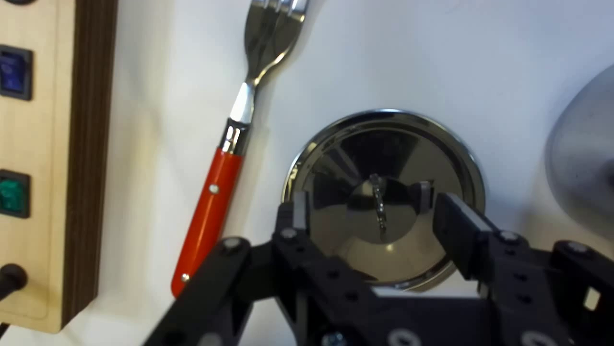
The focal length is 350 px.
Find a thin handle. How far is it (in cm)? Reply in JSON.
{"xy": [216, 195], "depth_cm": 17.4}
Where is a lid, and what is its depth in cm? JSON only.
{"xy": [374, 167], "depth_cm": 17.4}
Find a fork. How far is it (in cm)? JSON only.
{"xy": [276, 16], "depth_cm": 16.0}
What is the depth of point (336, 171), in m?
0.176
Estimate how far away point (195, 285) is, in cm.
9.6
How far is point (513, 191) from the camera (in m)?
0.173
